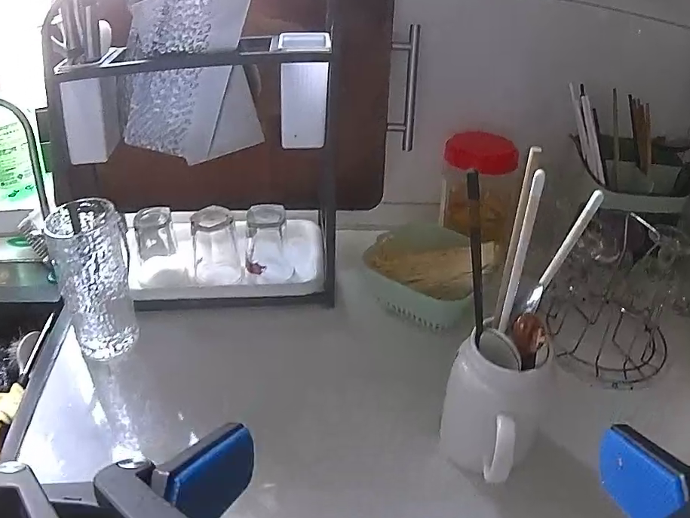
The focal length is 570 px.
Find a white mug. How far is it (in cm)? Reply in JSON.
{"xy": [494, 405], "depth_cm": 43.9}
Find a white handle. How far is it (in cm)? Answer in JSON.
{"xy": [498, 470], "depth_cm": 44.0}
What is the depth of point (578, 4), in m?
0.64
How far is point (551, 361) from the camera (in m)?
0.45
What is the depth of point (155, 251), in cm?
64.2
